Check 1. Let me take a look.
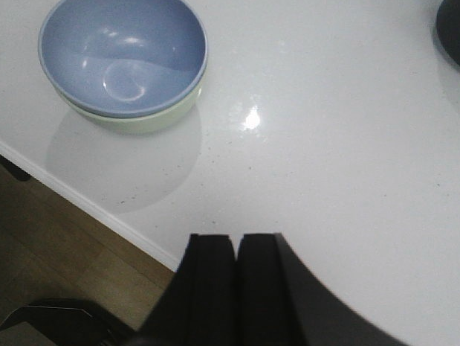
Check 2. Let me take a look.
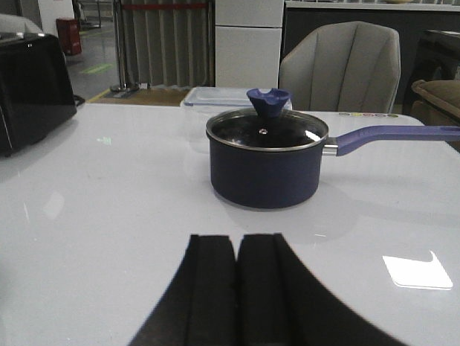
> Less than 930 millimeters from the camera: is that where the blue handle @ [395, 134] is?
yes
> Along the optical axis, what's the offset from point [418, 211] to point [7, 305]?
-159 millimeters
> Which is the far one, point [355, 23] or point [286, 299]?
point [355, 23]
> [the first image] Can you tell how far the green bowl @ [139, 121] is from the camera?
297 millimeters
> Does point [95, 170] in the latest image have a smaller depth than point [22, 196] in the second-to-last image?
yes
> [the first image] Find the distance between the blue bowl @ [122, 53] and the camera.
366 millimeters
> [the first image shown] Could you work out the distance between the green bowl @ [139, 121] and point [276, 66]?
173 millimeters
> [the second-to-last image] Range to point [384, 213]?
324 millimeters
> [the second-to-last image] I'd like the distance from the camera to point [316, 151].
349 millimeters
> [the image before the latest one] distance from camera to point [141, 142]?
348 millimeters
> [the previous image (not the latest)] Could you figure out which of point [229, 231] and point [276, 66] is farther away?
point [276, 66]
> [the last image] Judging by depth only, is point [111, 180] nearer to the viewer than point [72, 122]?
yes
